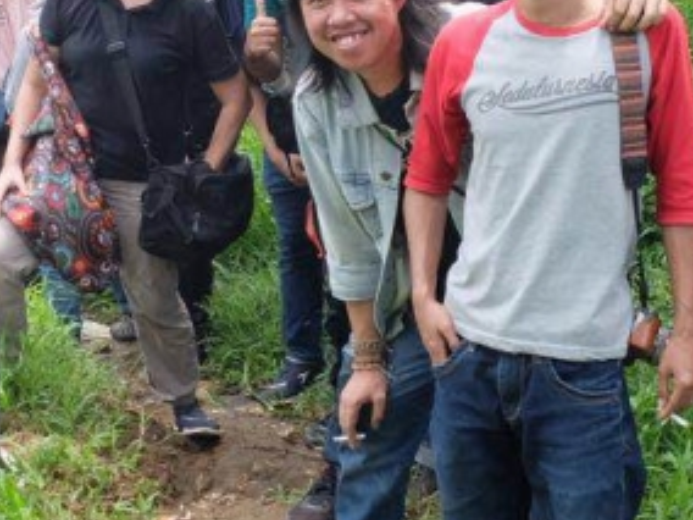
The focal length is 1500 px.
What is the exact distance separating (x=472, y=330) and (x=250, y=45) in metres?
1.55

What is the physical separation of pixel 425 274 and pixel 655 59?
56 cm

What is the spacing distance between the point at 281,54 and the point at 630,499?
5.81 feet

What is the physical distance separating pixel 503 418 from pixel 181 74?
1895 millimetres

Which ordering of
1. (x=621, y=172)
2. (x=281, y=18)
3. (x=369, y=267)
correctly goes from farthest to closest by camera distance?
1. (x=281, y=18)
2. (x=369, y=267)
3. (x=621, y=172)

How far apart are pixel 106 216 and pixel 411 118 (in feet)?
5.10

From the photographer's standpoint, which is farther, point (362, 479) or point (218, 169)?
point (218, 169)

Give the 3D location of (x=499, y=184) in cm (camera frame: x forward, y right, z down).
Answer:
(253, 25, -13)

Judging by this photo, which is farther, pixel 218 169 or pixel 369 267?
pixel 218 169

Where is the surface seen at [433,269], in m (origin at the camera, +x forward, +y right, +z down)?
(2.73, 0.15, 0.02)

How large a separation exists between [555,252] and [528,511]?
0.55 meters

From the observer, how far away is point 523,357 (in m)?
2.54

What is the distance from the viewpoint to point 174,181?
413cm

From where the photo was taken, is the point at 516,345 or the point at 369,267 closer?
the point at 516,345

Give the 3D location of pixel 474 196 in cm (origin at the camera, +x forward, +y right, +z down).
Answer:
(259, 22, -11)

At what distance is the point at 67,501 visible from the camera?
3990 millimetres

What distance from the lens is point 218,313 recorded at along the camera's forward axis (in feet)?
17.3

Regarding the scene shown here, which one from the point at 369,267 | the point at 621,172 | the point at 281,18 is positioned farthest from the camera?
the point at 281,18

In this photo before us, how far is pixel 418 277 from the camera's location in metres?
2.73

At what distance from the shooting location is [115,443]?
14.3 ft

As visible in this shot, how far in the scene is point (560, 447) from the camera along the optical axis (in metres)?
2.54

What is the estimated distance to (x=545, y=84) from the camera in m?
2.46

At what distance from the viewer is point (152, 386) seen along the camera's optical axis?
15.2 feet
